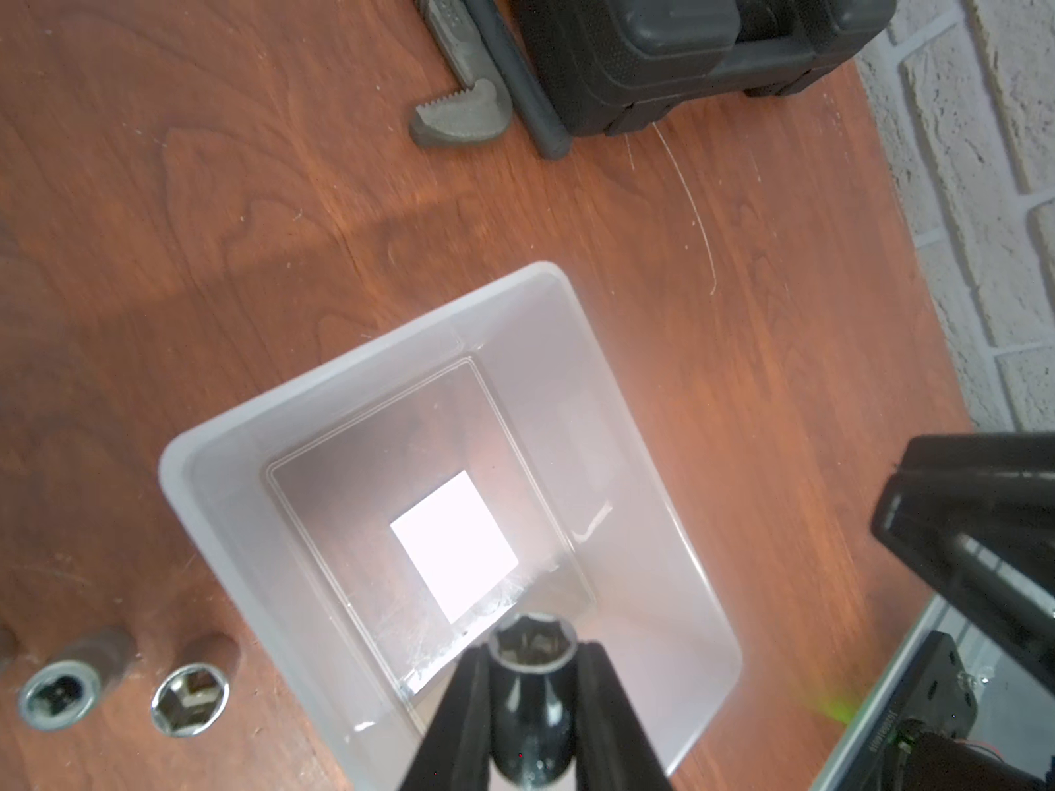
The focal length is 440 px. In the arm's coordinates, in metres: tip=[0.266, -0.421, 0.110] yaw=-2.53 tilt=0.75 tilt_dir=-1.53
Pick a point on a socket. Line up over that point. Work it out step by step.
Socket: at (531, 691)
Where the gripper would land: (536, 656)
Offset right in the image ≈ -0.008 m
Offset up in the image ≈ 0.001 m
Image right, in the arm's axes = (cos(yaw), sin(yaw)) = (cos(-2.53), sin(-2.53)) = (-0.819, -0.574)
Image up, in the arm's axes = (-sin(yaw), cos(yaw)) = (0.574, -0.819)
Move = offset right * image right + offset up * image up = -0.008 * (-0.819, -0.574) + 0.001 * (0.574, -0.819) = (0.007, 0.004) m
Target = tip + move = (0.266, -0.421) + (0.007, 0.004) = (0.273, -0.417) m
Length of the move = sqrt(0.007^2 + 0.004^2) = 0.008 m
Already lined up (within 0.02 m)? 0.008 < 0.02, so yes
